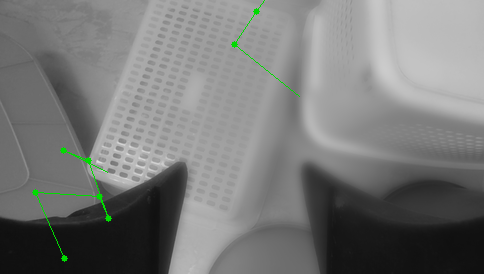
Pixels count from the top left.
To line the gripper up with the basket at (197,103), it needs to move 0.059 metres left.
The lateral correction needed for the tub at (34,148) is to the left.
